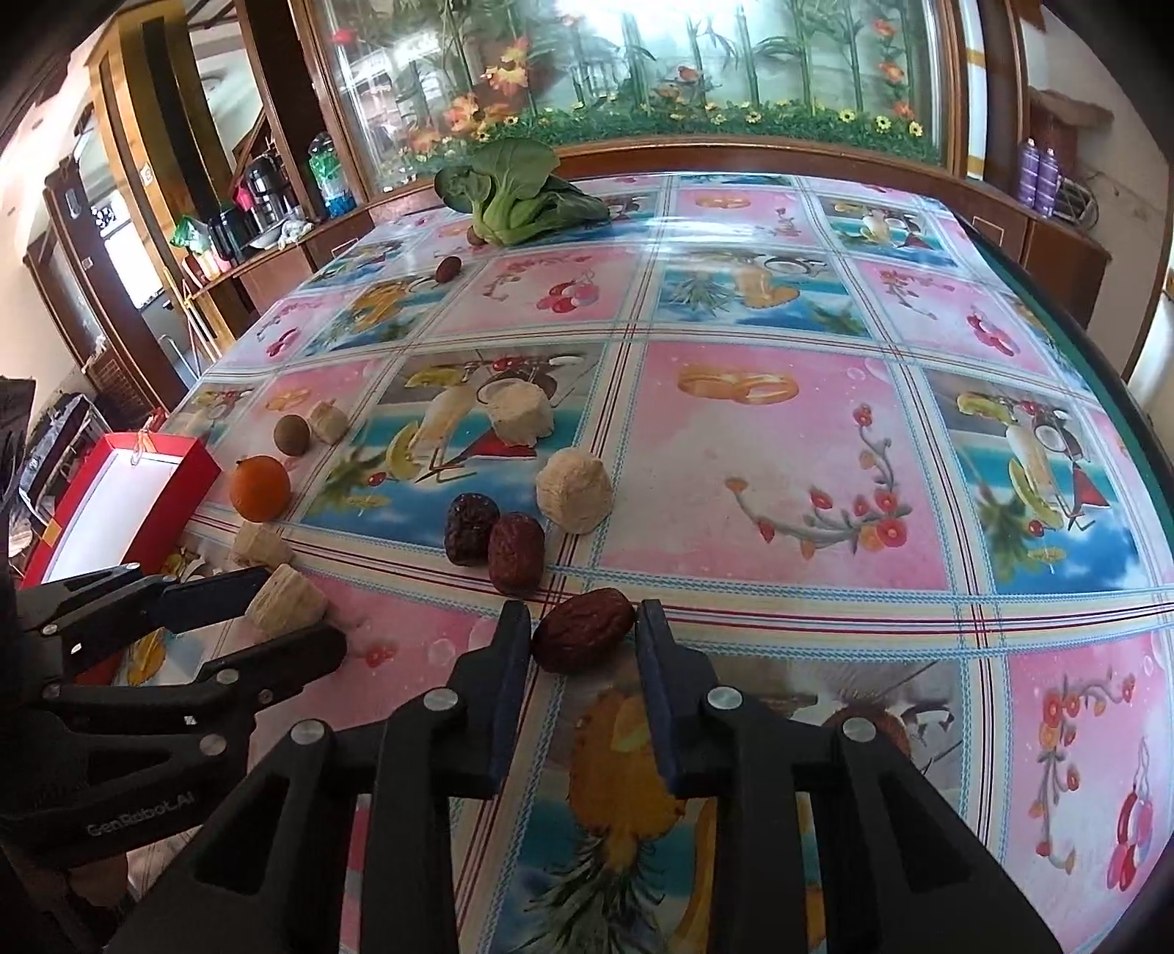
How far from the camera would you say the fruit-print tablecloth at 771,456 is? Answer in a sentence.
The estimated depth of the fruit-print tablecloth at 771,456 from the camera is 16.1cm.
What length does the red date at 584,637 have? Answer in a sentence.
Lengthwise, the red date at 584,637 comes in at around 3.1cm.
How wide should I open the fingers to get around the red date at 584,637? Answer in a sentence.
The real width of the red date at 584,637 is roughly 2.1cm.
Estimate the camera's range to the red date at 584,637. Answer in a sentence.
The camera's distance to the red date at 584,637 comes out to 11.7cm.
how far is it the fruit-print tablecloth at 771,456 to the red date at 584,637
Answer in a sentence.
The Euclidean distance from the fruit-print tablecloth at 771,456 to the red date at 584,637 measures 9.9cm.
